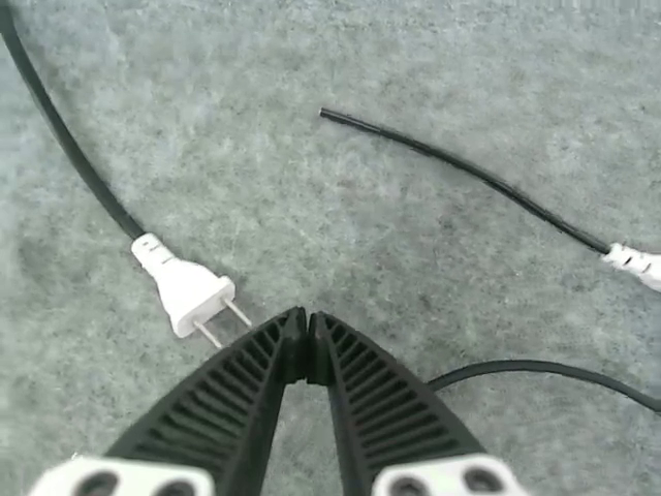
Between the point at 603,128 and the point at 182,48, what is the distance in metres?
0.19

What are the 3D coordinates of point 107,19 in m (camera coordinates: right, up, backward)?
(-0.093, 0.096, -0.200)

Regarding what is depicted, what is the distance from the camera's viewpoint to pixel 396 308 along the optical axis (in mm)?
180

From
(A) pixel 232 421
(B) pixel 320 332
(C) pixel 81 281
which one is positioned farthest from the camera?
(C) pixel 81 281

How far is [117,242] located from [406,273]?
11.0 centimetres

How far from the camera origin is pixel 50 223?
0.572ft

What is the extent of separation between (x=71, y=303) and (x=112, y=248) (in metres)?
0.02

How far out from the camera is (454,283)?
0.18 metres

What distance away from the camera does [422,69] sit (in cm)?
21.0

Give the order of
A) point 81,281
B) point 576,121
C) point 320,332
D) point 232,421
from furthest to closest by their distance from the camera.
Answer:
1. point 576,121
2. point 81,281
3. point 320,332
4. point 232,421

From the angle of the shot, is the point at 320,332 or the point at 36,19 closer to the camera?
the point at 320,332

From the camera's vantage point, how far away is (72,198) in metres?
0.18

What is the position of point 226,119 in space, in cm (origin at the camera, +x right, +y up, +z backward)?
(-4.1, 5.1, -19.3)

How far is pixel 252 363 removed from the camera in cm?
10.7

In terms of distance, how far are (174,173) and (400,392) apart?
0.13m

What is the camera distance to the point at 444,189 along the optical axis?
19.5 centimetres

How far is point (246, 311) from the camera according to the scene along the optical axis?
17.3 cm

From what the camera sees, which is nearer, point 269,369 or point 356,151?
point 269,369

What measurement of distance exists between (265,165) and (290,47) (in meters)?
0.06

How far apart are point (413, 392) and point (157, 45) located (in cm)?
17.7

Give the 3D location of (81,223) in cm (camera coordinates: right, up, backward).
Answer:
(-9.1, 0.8, -17.5)

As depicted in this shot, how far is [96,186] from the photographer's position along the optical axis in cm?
17.6

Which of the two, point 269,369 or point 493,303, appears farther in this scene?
point 493,303
